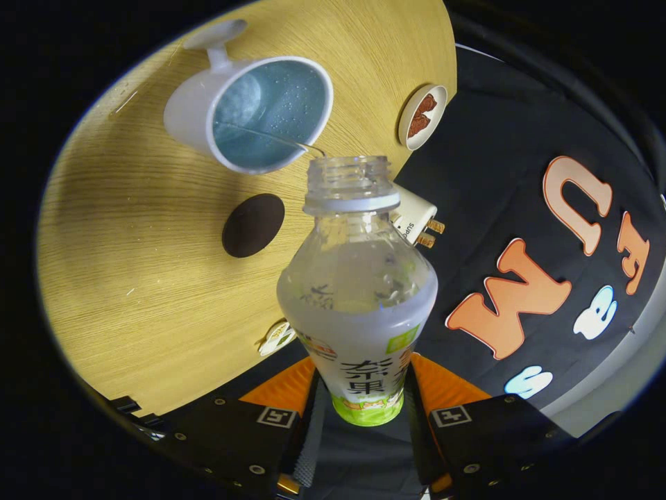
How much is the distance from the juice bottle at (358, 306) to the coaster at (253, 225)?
Approx. 28.4 cm.
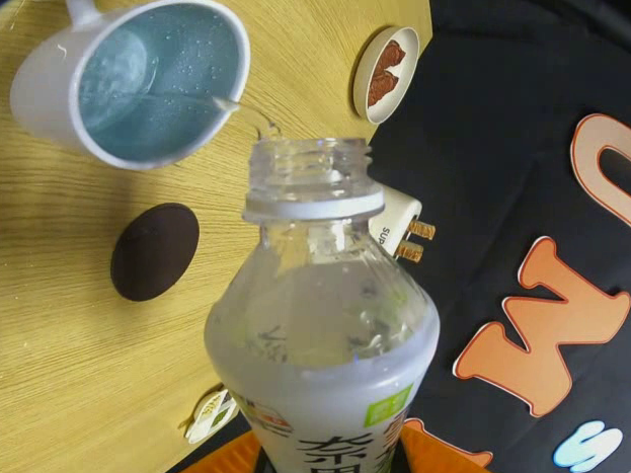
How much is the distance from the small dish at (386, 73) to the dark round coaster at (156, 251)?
Approx. 42.6 cm.
